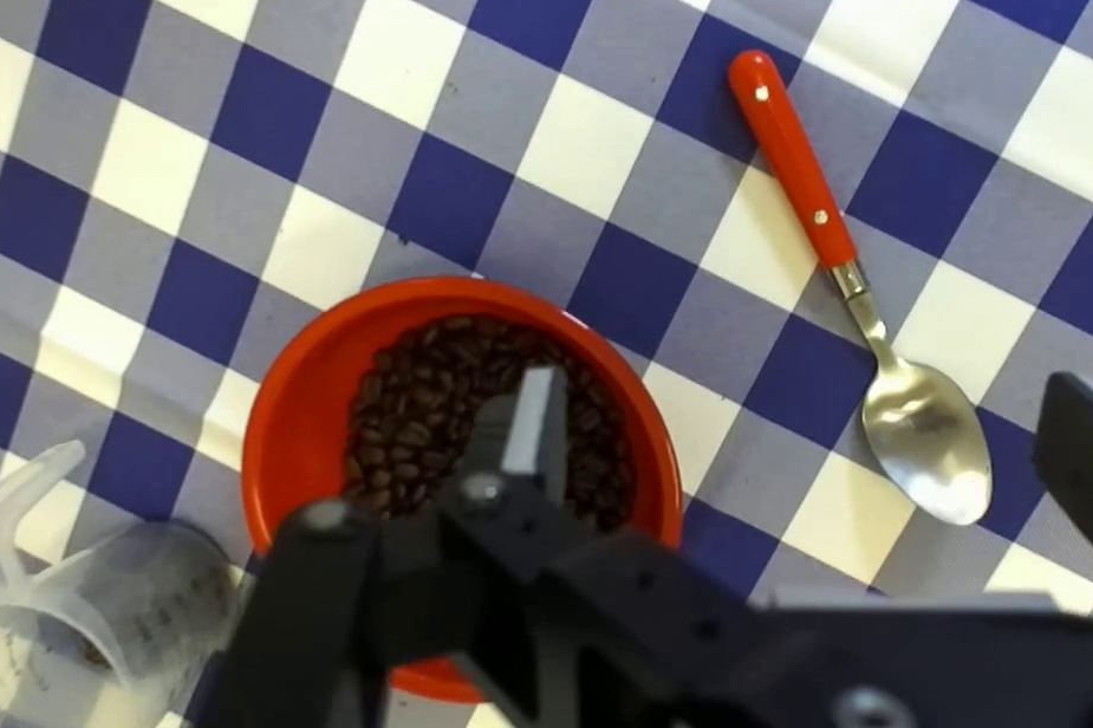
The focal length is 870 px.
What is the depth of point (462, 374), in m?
0.338
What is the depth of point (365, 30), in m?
0.342
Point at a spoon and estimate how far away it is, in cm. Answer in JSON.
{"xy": [925, 436], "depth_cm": 33.7}
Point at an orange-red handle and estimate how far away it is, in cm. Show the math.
Location: (758, 85)
Edges: (742, 54), (841, 264)
Span in pixels = √((841 − 742)² + (264 − 54)²) = 232 px
True span ≈ 8.5 cm
Depth = focal length × true span / span in pixels = 870 × 8.5 / 232 = 31.9 cm
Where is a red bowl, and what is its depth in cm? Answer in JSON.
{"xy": [295, 430], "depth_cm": 32.8}
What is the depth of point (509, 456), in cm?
12.5
